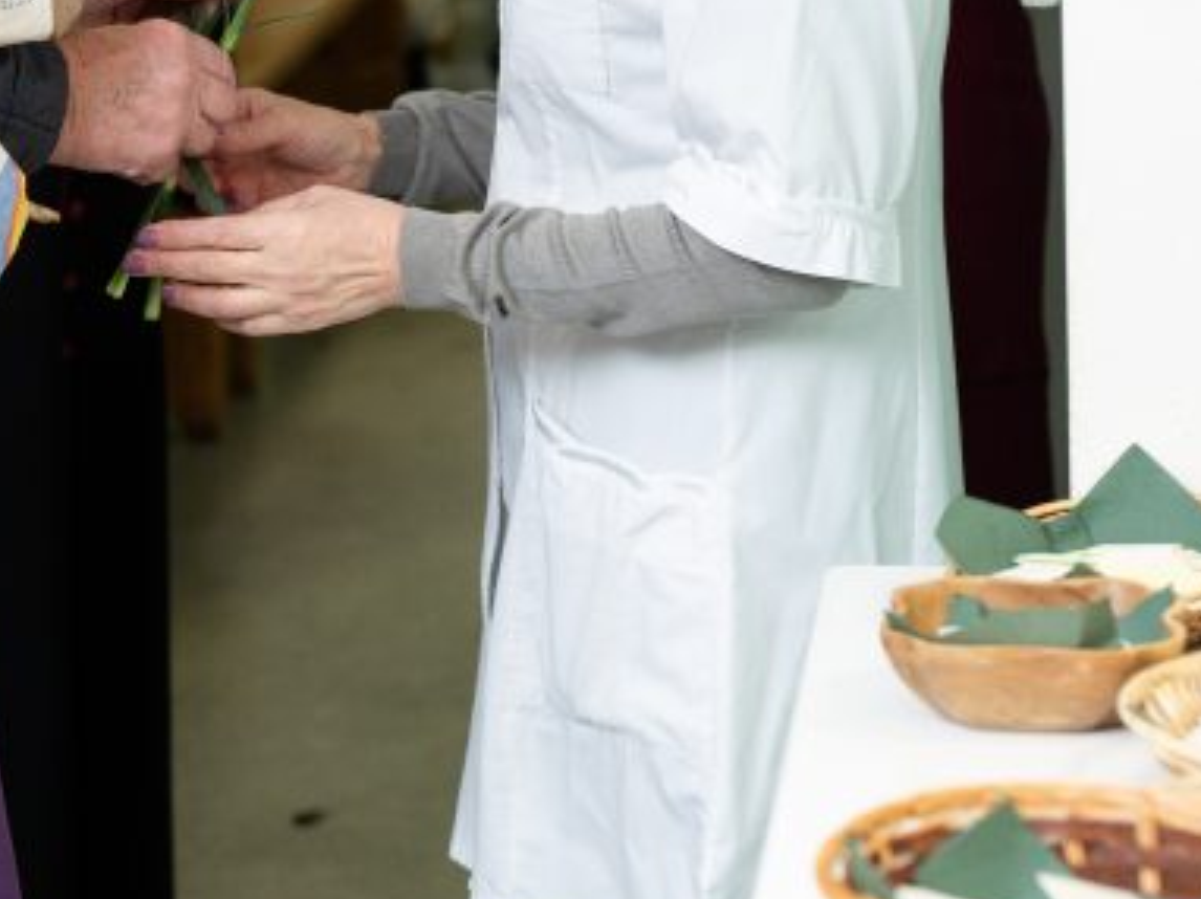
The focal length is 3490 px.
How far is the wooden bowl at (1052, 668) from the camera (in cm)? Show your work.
Opposite edges: (879, 637), (1186, 649)
Real span ≈ 14.4 cm
Apparent span = √((1186 − 879)² + (649 − 637)²) = 307 px
Depth = focal length × real span ÷ apparent span = 3490 × 14.4 ÷ 307 = 163.7 cm
